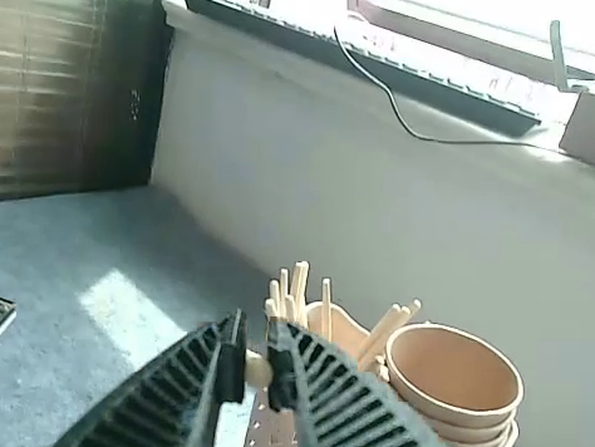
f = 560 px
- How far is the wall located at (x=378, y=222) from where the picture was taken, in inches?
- 24.4 inches
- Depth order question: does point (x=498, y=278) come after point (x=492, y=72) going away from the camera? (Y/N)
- N
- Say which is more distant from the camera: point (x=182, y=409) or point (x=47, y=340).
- Point (x=47, y=340)
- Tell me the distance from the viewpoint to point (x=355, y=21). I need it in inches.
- 38.1 inches
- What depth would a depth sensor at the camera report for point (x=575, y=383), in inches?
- 19.8 inches
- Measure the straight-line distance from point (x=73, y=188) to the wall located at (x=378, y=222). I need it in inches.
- 18.1 inches
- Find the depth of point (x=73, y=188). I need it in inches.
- 32.2 inches
